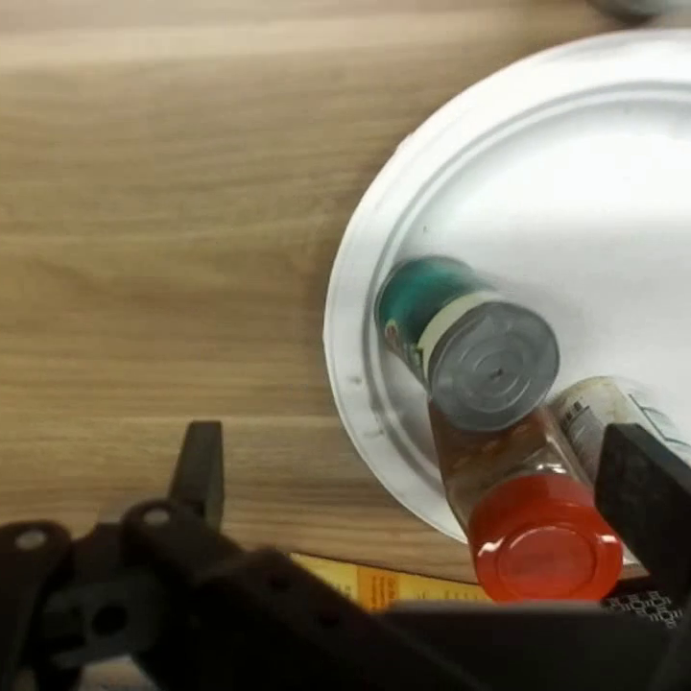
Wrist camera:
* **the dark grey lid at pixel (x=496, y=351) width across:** 1.7 in
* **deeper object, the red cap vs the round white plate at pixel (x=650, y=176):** the round white plate
